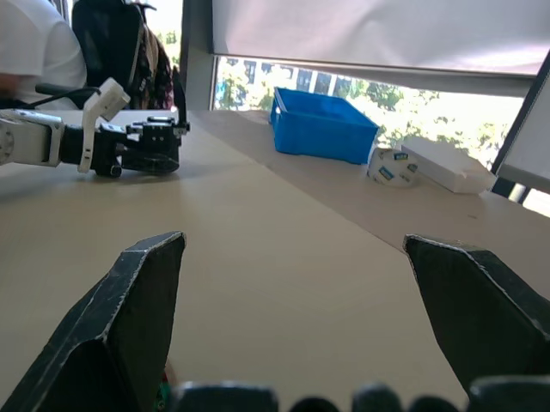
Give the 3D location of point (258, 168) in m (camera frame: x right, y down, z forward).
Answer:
(-0.028, -0.056, 0.557)

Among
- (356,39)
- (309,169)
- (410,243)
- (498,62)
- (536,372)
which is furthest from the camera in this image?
(356,39)

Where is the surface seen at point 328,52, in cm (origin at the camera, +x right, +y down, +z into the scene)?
(17.7, -49.5, 110.6)

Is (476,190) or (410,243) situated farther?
(476,190)

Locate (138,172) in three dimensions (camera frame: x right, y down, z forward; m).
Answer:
(-0.189, -0.041, 0.465)

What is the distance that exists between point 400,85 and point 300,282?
2.884 feet

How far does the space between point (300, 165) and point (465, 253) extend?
0.53 meters

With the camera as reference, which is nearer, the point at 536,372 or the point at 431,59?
the point at 536,372

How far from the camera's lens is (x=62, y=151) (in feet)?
1.30

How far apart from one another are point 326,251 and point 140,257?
29.9 cm

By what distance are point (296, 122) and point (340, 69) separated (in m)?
0.59

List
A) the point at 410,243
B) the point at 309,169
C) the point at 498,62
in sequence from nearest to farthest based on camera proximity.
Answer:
the point at 410,243
the point at 309,169
the point at 498,62

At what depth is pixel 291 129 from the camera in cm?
61.7

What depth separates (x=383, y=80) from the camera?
1.01 meters

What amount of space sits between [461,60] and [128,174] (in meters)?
0.85

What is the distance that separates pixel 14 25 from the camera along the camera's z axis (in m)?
1.05

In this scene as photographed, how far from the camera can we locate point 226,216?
39.3 cm

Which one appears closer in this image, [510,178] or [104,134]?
[104,134]

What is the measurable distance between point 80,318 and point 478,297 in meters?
0.08

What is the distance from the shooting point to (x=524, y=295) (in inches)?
2.52

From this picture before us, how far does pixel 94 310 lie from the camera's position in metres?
0.06

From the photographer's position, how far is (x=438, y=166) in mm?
603

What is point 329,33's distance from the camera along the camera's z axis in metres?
1.10
